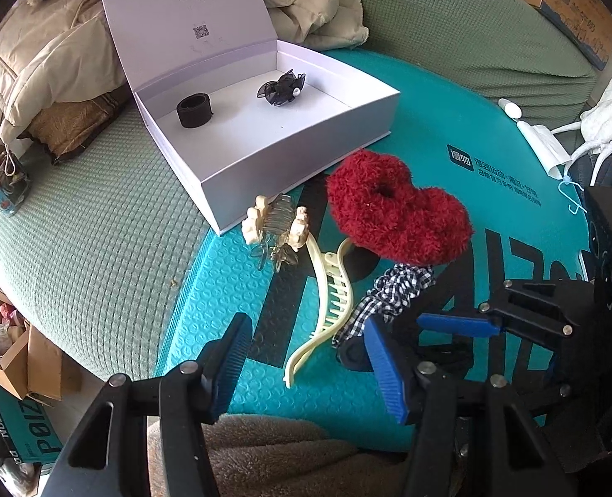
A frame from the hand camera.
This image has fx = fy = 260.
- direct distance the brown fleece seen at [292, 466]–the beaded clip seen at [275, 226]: 16.7 centimetres
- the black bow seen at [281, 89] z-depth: 31.1 centimetres
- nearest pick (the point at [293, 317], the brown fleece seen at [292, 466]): the brown fleece seen at [292, 466]
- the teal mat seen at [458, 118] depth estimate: 40.2 centimetres
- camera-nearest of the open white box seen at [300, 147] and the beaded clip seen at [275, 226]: the beaded clip
